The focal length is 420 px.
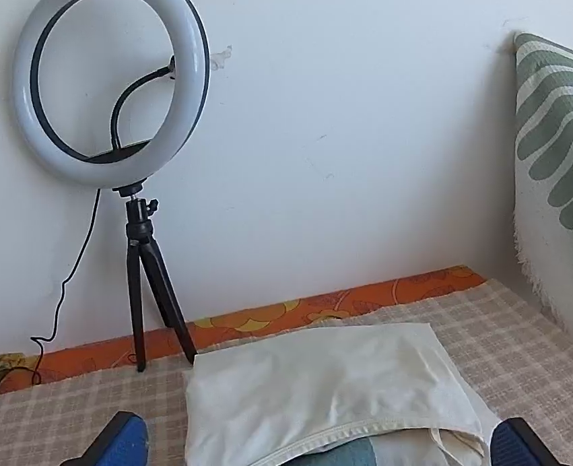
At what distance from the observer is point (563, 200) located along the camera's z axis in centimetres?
51.8

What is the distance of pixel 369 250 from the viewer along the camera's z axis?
662 millimetres

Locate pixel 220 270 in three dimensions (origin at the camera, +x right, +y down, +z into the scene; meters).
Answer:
(-0.097, 0.053, 0.601)

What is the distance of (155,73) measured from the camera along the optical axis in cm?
45.7

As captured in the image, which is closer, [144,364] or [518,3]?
[144,364]

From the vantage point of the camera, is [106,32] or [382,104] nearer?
[106,32]

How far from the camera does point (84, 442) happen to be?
385mm

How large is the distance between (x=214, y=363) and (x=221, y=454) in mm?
121

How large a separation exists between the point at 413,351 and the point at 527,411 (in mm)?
157

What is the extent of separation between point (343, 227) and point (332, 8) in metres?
0.33

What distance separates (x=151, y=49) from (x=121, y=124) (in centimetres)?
10.1

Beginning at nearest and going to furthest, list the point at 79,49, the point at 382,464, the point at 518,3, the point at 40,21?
the point at 382,464
the point at 40,21
the point at 79,49
the point at 518,3

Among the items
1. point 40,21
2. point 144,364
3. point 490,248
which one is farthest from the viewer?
point 490,248

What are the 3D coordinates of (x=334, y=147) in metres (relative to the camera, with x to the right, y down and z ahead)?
(0.067, -0.124, 0.583)

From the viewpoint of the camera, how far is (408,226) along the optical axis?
0.67 metres

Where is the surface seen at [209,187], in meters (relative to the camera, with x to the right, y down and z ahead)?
(-0.105, -0.063, 0.555)

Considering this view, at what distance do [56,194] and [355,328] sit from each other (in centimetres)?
42.1

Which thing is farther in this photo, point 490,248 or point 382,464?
point 490,248

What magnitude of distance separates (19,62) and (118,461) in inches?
19.14

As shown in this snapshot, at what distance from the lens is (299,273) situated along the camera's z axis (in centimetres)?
64.1

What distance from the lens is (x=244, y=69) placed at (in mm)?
510

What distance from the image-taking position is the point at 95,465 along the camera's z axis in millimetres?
74

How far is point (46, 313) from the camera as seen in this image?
53.9cm
